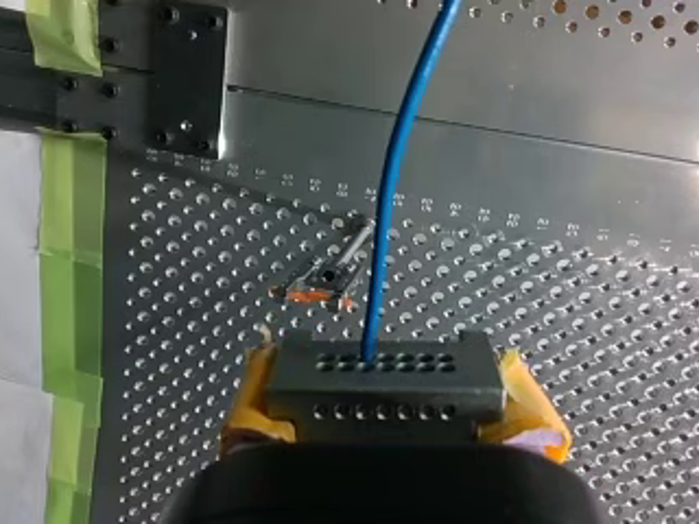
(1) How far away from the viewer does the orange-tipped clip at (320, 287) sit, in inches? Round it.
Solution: Roughly 13 inches
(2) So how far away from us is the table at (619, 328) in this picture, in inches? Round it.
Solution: Roughly 18 inches
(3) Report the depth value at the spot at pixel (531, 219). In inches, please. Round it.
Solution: Roughly 17 inches
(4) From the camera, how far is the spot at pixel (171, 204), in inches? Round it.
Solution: Roughly 19 inches
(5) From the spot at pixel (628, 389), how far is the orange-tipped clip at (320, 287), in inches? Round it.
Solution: Roughly 11 inches
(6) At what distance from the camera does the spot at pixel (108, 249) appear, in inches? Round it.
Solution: Roughly 20 inches
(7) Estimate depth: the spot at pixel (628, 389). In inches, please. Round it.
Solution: Roughly 18 inches
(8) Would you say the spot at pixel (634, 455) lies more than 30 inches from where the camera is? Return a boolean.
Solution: False
